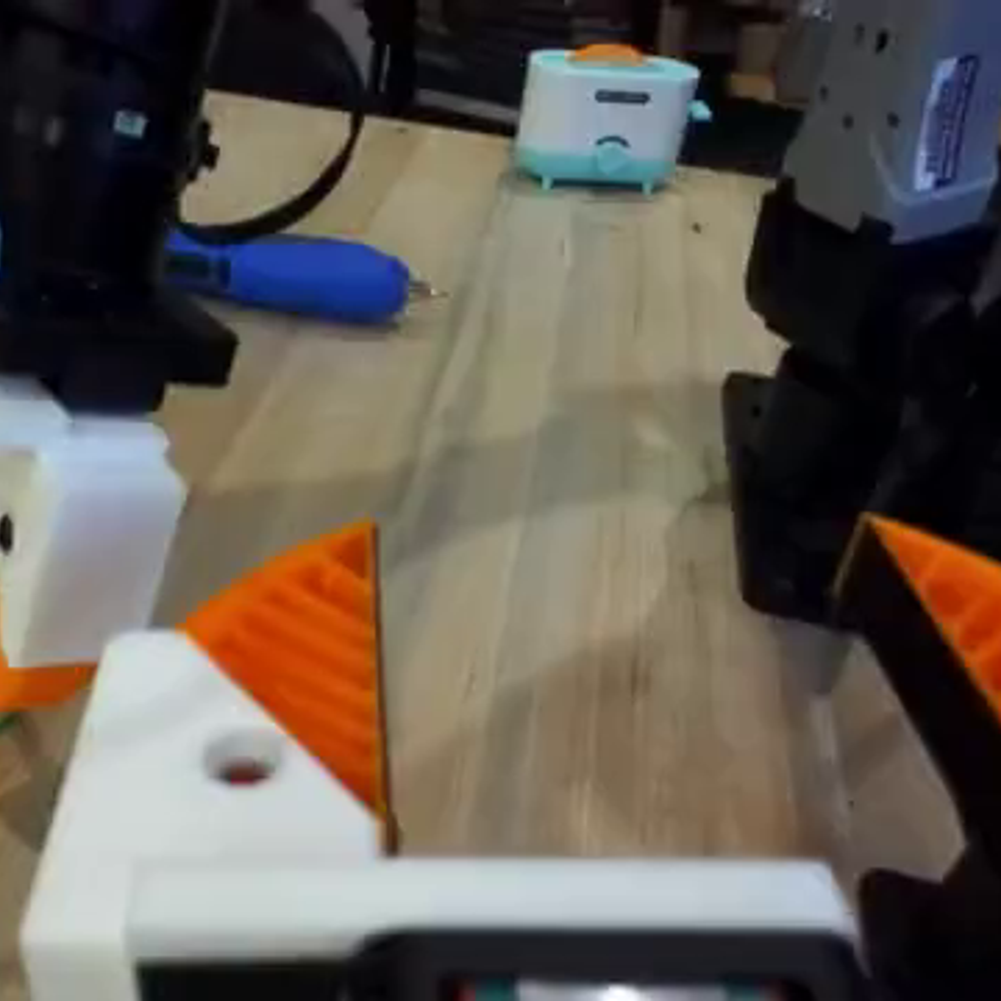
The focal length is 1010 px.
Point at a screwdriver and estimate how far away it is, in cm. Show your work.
Position in the image: (310, 276)
Opposite edges: (295, 313), (303, 239)
Size in the image = sqrt((303 - 295)^2 + (313 - 239)^2) = 74 px
Physical size ≈ 4.2 cm
Distance = focal length * physical size / size in the image = 1010 * 4.2 / 74 = 57.3 cm
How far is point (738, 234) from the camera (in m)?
0.777
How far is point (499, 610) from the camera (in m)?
0.416
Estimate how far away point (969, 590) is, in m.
0.148
